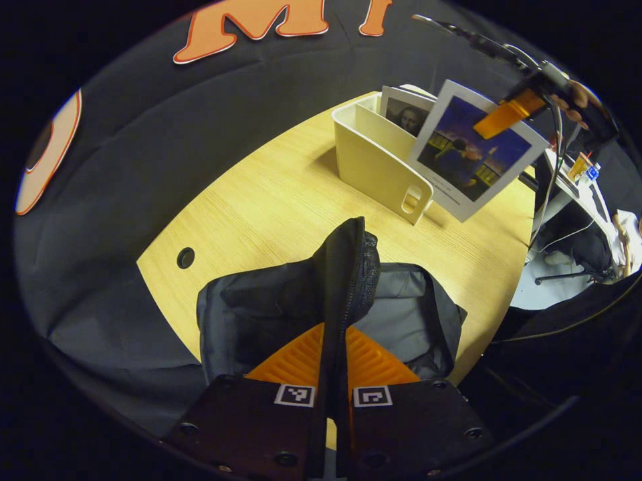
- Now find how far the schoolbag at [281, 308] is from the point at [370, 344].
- approx. 23 cm
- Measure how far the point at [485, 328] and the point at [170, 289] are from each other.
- approx. 71 cm
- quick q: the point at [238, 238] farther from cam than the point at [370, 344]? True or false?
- true
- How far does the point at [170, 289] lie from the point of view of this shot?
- approx. 40 cm
